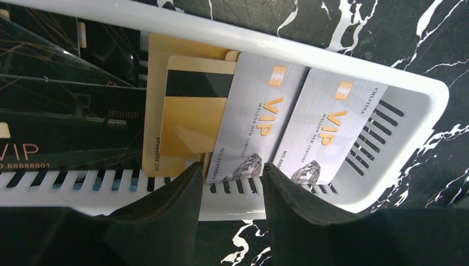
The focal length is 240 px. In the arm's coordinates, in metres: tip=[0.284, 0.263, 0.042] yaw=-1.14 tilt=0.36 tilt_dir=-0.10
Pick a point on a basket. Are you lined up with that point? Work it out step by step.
Basket: pixel (309, 54)
Spot straight below the gripper: (231, 165)
Gap right in the image ≈ 0.030 m
Gap up in the image ≈ 0.071 m
Image right, in the arm's axes = (cos(yaw), sin(yaw)) = (cos(-1.14), sin(-1.14)) = (0.418, -0.909)
Image up, in the arm's axes = (-sin(yaw), cos(yaw)) = (0.909, 0.418)
Move = gap right × image right + gap up × image up = 0.030 × (0.418, -0.909) + 0.071 × (0.909, 0.418) = (0.077, 0.002) m
New position = tip + move = (0.284, 0.263) + (0.077, 0.002) = (0.361, 0.265) m
Length of the move = √(0.077² + 0.002²) = 0.077 m
Lined up (within 0.02 m)? 0.077 ≥ 0.02, so no
